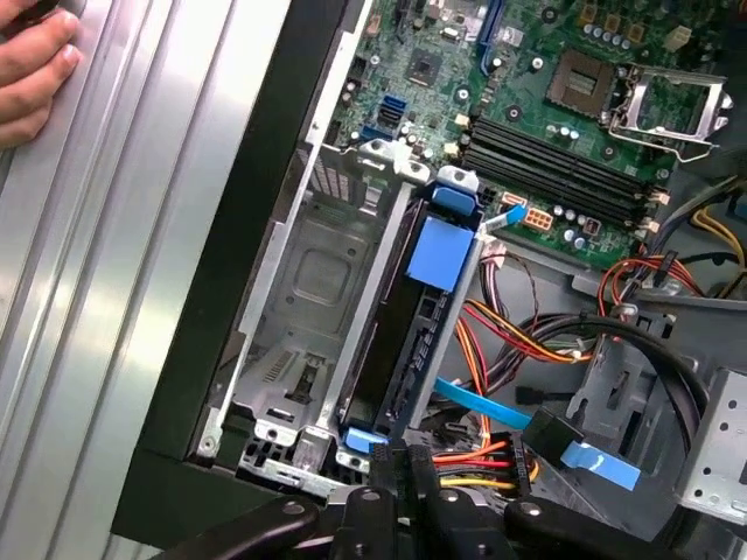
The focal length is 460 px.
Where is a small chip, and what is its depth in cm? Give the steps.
Position in the image: (424, 67)
Opposite edges: (418, 83), (429, 52)
Apparent size = sqrt((429 - 418)^2 + (83 - 52)^2) = 33 px
Real size ≈ 2.3 cm
Depth = focal length * real size / apparent size = 460 * 2.3 / 33 = 32.1 cm
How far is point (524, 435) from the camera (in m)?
0.16
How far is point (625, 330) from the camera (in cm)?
28.2
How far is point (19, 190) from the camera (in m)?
0.33
